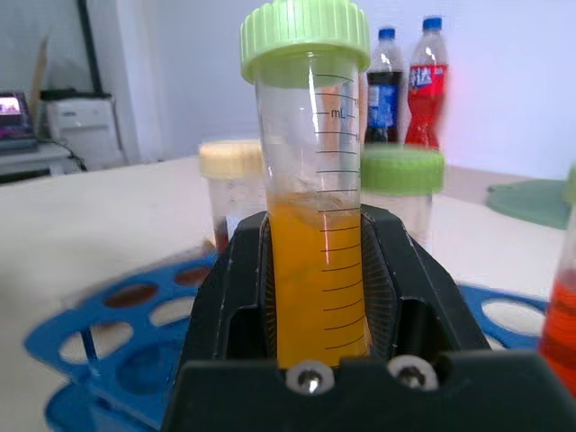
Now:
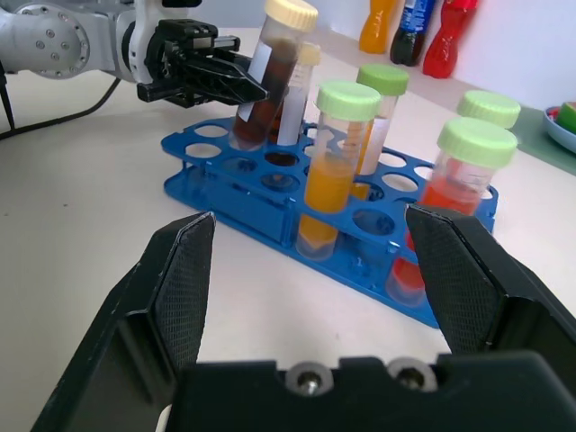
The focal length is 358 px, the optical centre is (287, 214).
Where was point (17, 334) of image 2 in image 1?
out of view
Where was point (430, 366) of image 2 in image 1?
on the gripper
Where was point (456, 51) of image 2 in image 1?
[436, 137]
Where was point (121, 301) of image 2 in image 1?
on the gripper
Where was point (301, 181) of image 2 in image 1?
hidden
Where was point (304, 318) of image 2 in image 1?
out of view
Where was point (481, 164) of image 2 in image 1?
moved
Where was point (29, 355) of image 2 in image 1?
out of view
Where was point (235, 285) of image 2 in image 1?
out of view
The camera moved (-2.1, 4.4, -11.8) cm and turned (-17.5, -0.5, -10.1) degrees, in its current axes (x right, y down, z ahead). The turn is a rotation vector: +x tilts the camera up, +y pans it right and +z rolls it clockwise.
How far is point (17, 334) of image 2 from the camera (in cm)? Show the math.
In image 1: out of view, so can't triangulate
Depth ~ 18.5 cm
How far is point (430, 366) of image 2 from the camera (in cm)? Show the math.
In image 1: it moves with the camera, so can't triangulate
Depth ~ 5.2 cm
